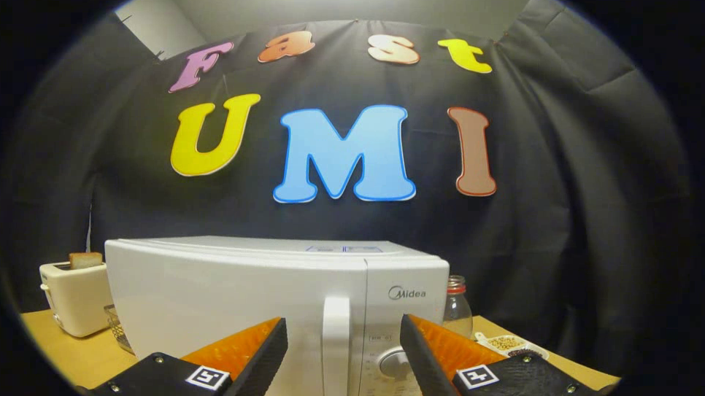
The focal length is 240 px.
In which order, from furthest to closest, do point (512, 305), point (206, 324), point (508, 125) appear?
1. point (508, 125)
2. point (512, 305)
3. point (206, 324)

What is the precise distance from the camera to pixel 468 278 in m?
0.552

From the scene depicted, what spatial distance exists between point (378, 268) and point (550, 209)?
2.322 ft

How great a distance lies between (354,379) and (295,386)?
60 millimetres

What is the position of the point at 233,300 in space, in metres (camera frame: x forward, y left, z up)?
(0.170, 0.103, -0.098)

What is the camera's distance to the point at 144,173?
0.571 meters

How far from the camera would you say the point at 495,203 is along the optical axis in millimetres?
589

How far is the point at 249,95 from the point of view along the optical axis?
65.0 centimetres

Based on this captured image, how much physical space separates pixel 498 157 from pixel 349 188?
18.09 inches

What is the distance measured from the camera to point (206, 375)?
5.2cm

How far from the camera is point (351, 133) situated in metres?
0.598

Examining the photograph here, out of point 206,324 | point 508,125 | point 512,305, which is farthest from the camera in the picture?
point 508,125

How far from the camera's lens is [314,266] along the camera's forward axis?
0.592 feet

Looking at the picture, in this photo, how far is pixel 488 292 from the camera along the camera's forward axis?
0.546 meters

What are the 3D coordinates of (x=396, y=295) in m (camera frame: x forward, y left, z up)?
(0.179, -0.037, -0.091)

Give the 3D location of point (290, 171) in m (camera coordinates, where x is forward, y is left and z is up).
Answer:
(0.580, 0.154, 0.080)

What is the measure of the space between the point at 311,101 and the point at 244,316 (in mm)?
639

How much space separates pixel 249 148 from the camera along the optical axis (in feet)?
1.973

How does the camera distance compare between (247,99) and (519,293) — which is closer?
(519,293)

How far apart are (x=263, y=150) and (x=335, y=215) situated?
0.280 meters

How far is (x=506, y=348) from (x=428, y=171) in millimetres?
499

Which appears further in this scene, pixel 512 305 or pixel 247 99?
pixel 247 99

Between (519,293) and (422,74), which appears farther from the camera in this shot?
(422,74)
